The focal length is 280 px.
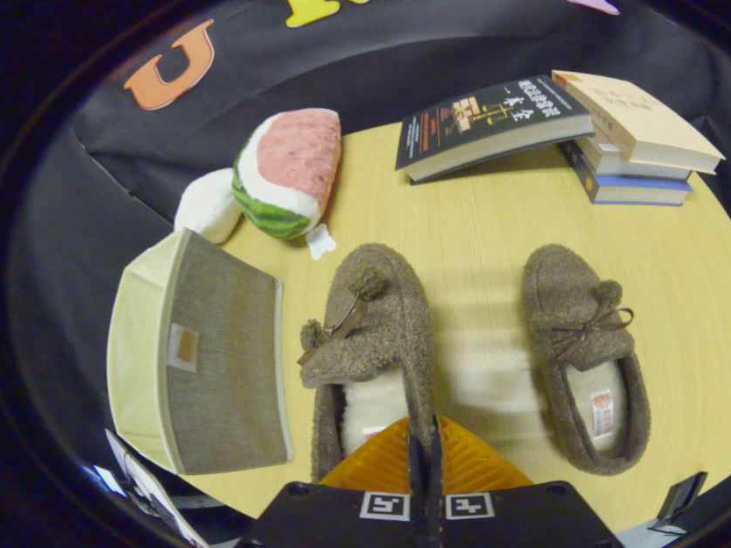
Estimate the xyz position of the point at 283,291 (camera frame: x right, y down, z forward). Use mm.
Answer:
(-119, 26, 391)

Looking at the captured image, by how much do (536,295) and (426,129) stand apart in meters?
0.329

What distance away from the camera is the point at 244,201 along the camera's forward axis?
35.6 centimetres

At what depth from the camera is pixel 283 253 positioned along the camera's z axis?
42.5 centimetres

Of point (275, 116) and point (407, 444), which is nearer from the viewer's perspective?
point (407, 444)

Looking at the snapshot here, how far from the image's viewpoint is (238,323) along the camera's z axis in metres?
0.294

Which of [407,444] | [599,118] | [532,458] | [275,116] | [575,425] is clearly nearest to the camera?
[407,444]

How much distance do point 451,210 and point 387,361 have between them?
0.267m

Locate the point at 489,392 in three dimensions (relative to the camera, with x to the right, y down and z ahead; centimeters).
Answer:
(10.9, 12.5, 22.0)

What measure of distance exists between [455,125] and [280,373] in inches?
17.27

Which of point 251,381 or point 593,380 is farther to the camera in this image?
point 251,381

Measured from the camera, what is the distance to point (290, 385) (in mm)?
319

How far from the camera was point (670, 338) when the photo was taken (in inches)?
5.76

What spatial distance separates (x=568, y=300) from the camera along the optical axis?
0.170 metres

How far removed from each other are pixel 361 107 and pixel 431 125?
0.968 feet

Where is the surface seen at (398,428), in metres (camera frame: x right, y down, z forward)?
(0.012, 0.084, 0.115)

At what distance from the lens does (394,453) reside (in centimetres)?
9.3

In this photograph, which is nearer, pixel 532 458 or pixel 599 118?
pixel 532 458

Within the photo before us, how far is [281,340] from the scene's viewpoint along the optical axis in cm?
35.5

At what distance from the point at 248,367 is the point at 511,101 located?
0.501 metres

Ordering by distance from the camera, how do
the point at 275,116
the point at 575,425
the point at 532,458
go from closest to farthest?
the point at 575,425, the point at 532,458, the point at 275,116

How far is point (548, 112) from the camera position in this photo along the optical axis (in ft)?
0.747

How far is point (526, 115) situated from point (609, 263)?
22.8 cm
